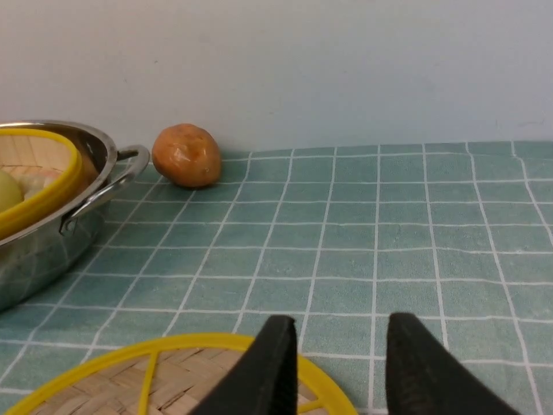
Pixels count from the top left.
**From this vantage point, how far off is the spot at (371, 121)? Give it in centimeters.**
around 55.3 cm

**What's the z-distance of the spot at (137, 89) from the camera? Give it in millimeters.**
around 581 mm

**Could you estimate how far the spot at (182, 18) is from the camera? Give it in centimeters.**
around 52.9 cm

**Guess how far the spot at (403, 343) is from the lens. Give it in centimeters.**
around 9.7 cm

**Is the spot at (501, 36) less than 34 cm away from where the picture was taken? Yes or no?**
no

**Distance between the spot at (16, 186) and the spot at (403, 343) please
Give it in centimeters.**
around 43.5 cm

